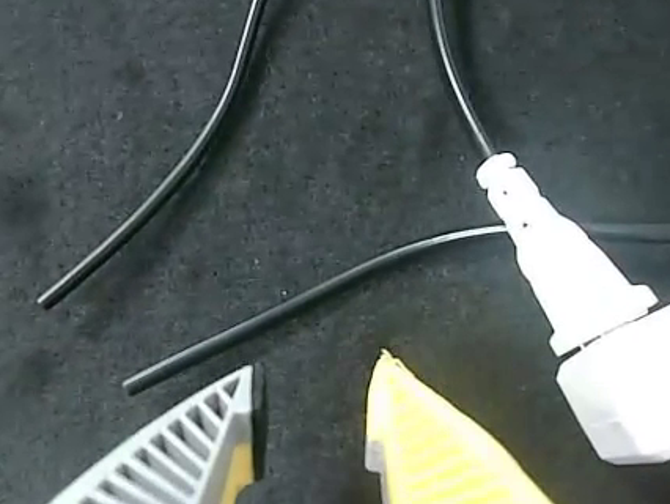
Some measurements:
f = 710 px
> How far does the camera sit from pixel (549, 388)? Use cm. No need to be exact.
Its depth is about 15 cm.
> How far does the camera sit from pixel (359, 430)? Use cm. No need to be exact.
Its depth is about 15 cm.
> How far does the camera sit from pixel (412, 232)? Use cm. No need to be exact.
Its depth is about 16 cm.
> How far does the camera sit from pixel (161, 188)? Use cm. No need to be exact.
Its depth is about 16 cm.
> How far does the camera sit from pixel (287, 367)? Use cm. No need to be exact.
Its depth is about 15 cm.
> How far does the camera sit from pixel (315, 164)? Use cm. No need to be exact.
Its depth is about 16 cm.
